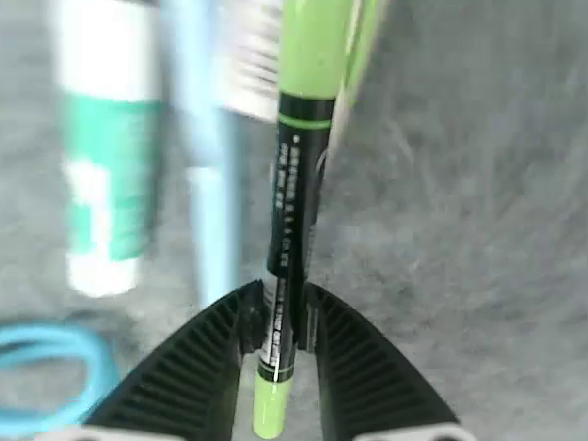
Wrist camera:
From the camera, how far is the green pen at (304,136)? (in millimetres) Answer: Somewhere near 94 millimetres.
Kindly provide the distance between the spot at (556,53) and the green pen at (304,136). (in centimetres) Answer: 7.3 centimetres
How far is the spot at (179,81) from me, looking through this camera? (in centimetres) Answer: Somewhere near 12.1 centimetres.
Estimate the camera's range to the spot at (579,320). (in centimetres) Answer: 14.7 centimetres or so.
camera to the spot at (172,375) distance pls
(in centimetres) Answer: It's about 9.1 centimetres away.
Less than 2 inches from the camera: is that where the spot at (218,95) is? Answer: No.
